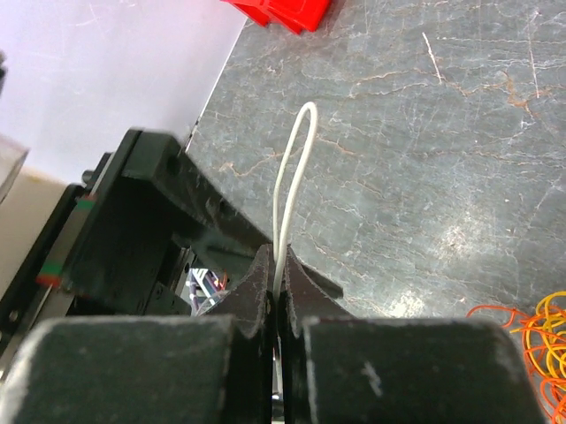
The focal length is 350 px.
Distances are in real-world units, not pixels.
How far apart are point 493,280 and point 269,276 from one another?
269 millimetres

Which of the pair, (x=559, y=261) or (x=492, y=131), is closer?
(x=559, y=261)

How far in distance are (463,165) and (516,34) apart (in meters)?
0.13

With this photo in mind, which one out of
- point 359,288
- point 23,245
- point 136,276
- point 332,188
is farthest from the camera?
point 332,188

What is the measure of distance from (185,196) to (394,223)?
0.924 feet

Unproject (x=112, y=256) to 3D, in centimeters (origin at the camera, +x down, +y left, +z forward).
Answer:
(1.6, 5.9, 12.1)

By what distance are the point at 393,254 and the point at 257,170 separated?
0.25 metres

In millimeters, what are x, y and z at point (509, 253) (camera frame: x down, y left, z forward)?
(35, -195, 292)

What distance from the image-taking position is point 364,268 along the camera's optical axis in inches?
14.98

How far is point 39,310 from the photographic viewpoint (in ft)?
0.35

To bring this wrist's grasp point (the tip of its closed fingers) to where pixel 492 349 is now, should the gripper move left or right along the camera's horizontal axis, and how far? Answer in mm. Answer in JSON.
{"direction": "right", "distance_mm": 22}

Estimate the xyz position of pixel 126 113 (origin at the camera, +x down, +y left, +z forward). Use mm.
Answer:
(-187, 292, 649)

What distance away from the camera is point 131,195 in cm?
12.6

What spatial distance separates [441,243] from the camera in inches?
13.01

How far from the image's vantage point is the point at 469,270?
31.0 centimetres

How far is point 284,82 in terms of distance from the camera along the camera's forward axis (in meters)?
0.52

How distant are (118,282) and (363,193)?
31.5 cm

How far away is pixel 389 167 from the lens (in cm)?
37.9

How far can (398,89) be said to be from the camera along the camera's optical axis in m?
0.39

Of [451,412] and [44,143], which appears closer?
[451,412]

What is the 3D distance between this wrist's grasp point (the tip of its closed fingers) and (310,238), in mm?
291

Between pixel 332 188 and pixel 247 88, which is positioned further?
pixel 247 88

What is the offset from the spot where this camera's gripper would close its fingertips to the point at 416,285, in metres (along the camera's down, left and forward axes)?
(0.054, -0.135, 0.191)

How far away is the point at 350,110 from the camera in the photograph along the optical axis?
1.397ft

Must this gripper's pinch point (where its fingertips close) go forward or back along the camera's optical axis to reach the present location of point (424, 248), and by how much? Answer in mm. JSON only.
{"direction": "forward", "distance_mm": 191}

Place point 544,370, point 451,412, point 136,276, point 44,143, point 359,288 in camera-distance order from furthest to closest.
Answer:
point 44,143 → point 359,288 → point 544,370 → point 136,276 → point 451,412

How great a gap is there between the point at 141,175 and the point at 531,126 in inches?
12.74
